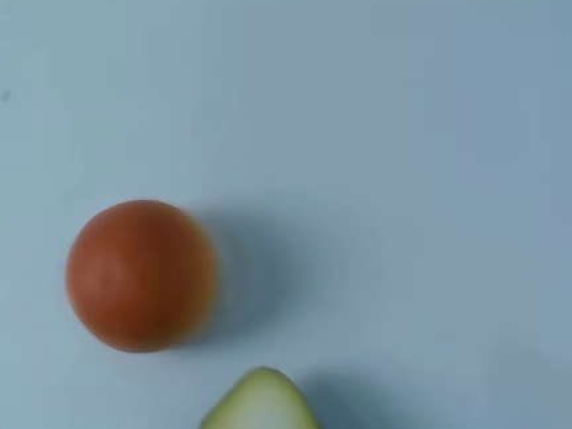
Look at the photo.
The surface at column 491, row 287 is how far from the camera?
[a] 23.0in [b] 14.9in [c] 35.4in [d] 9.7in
[b]
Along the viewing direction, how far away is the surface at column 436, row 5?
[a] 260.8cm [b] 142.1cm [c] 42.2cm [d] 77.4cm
[c]
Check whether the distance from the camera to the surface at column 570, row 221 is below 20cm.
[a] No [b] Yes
[a]
